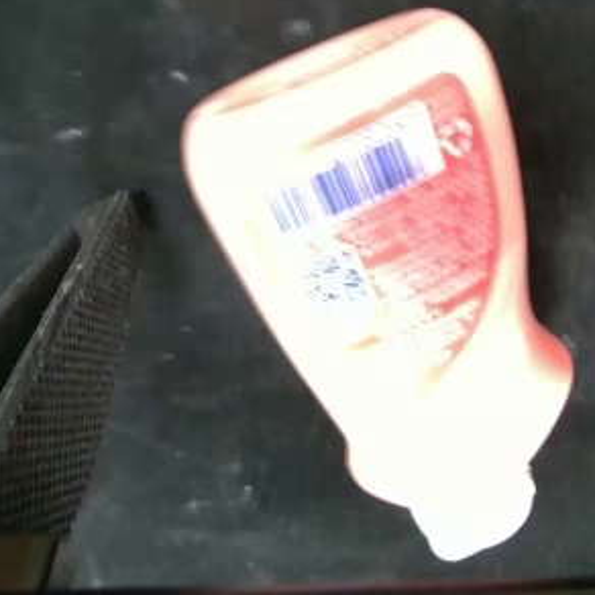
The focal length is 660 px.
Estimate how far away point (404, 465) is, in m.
0.136
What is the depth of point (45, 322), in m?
0.087
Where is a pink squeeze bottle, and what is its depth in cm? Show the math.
Position in the image: (380, 280)
Edges: (279, 345), (527, 246)
Size in the image = sqrt((527 - 279)**2 + (345 - 246)**2) = 267 px
Actual size ~ 4.9 cm
Depth = focal length * actual size / size in the image = 660 * 4.9 / 267 = 12.1 cm
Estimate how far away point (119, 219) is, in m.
0.114
